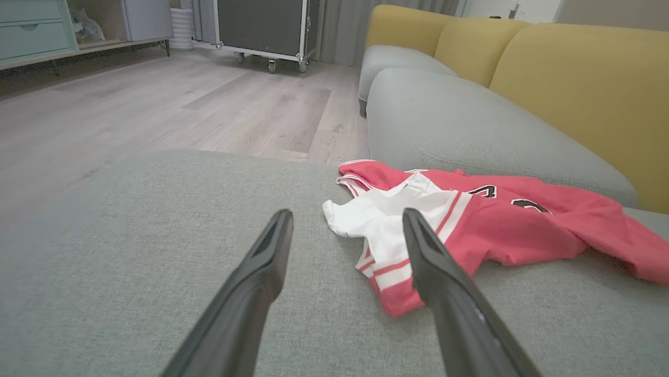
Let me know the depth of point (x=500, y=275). Depth: 9.0 in.
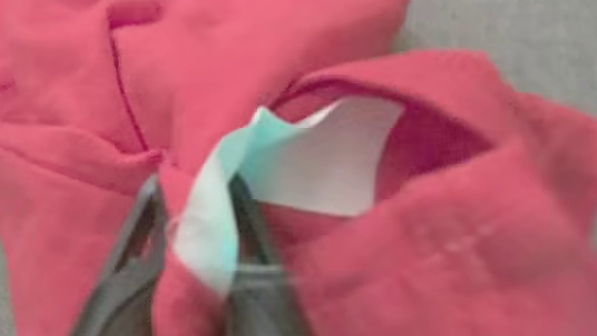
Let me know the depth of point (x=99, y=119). Depth: 4.6 in.
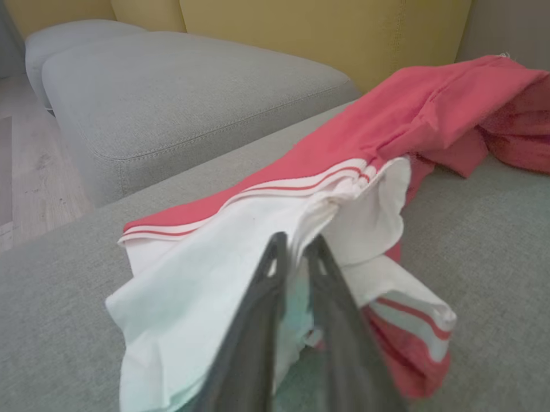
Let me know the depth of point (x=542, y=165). Depth: 8.1 in.
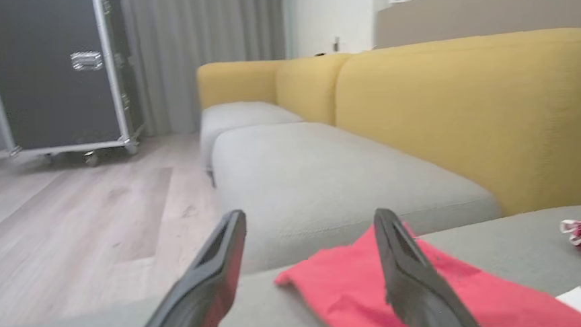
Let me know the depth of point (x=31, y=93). Depth: 83.2 in.
